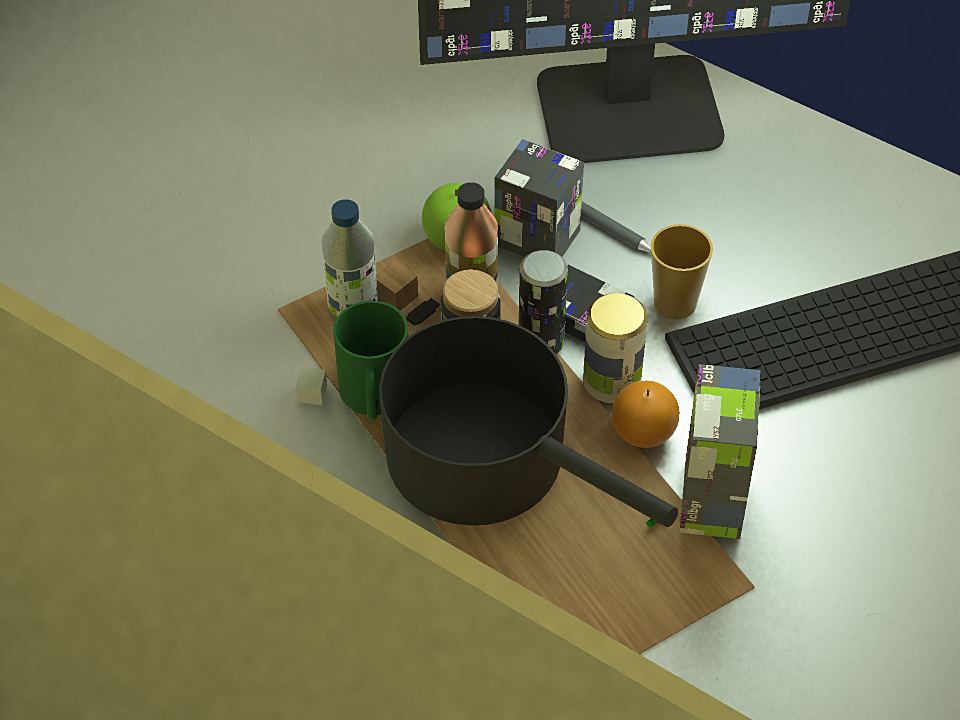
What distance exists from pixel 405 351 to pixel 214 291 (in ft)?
1.012

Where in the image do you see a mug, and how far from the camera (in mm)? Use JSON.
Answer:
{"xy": [366, 338], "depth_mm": 2221}

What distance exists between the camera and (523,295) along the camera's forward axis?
7.153 feet

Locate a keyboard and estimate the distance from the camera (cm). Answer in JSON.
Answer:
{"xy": [833, 332], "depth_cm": 225.8}

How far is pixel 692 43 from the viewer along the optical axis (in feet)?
12.263

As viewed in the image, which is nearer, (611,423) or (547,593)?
(547,593)

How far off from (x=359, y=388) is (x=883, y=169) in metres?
0.739

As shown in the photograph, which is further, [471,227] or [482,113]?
[482,113]

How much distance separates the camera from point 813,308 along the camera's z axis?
2283 mm

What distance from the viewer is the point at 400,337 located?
2196 mm

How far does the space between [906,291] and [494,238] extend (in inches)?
19.44

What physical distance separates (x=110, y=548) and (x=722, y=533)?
25.90 inches

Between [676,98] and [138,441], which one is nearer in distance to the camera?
[138,441]

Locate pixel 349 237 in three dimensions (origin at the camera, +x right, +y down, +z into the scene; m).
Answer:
(-0.144, -0.136, 2.177)

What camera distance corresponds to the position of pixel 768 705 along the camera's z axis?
198.0 centimetres

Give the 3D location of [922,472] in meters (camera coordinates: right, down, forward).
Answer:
(0.485, 0.123, 2.157)

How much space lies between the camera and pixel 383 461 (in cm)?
216.8

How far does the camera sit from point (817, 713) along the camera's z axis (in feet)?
6.478

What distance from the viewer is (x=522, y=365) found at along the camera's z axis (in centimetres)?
217.8
